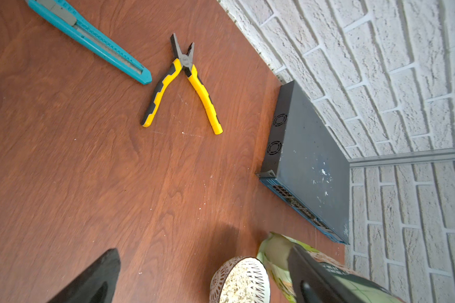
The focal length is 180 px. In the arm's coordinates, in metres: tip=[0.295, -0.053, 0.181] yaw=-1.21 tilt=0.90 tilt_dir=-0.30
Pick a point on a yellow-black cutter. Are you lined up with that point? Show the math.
Yellow-black cutter: at (183, 61)
Spot straight below the gripper: (125, 217)
Error right in the image ~ 0.068 m
Error up in the image ~ 0.233 m
Image right, in the arm's axes = (cos(yaw), sin(yaw)) = (cos(-1.21), sin(-1.21)) = (0.353, -0.936)
Image up, in the arm's axes = (-sin(yaw), cos(yaw)) = (0.936, 0.353)
Move = error right * image right + error up * image up = 0.068 * (0.353, -0.936) + 0.233 * (0.936, 0.353) = (0.242, 0.019) m
Target = tip + move = (0.295, -0.053) + (0.242, 0.019) = (0.537, -0.034) m
Distance to move = sqrt(0.242**2 + 0.019**2) = 0.243 m
Lined up (within 0.02 m)? 0.243 >= 0.02, so no
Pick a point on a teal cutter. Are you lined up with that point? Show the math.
Teal cutter: at (51, 6)
Spot straight below the gripper: (125, 217)
Error right in the image ~ -0.101 m
Error up in the image ~ 0.221 m
Image right, in the arm's axes = (cos(yaw), sin(yaw)) = (cos(-1.21), sin(-1.21)) = (0.353, -0.936)
Image up, in the arm's axes = (-sin(yaw), cos(yaw)) = (0.936, 0.353)
Move = error right * image right + error up * image up = -0.101 * (0.353, -0.936) + 0.221 * (0.936, 0.353) = (0.171, 0.173) m
Target = tip + move = (0.295, -0.053) + (0.171, 0.173) = (0.466, 0.120) m
Distance to move = sqrt(0.171**2 + 0.173**2) = 0.243 m
Lined up (within 0.02 m)? 0.243 >= 0.02, so no
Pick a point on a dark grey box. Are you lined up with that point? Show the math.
Dark grey box: at (304, 172)
Spot straight below the gripper: (125, 217)
Error right in the image ~ 0.407 m
Error up in the image ~ 0.075 m
Image right, in the arm's axes = (cos(yaw), sin(yaw)) = (cos(-1.21), sin(-1.21)) = (0.353, -0.936)
Image up, in the arm's axes = (-sin(yaw), cos(yaw)) = (0.936, 0.353)
Move = error right * image right + error up * image up = 0.407 * (0.353, -0.936) + 0.075 * (0.936, 0.353) = (0.214, -0.354) m
Target = tip + move = (0.295, -0.053) + (0.214, -0.354) = (0.509, -0.407) m
Distance to move = sqrt(0.214**2 + (-0.354)**2) = 0.414 m
Lined up (within 0.02 m)? 0.414 >= 0.02, so no
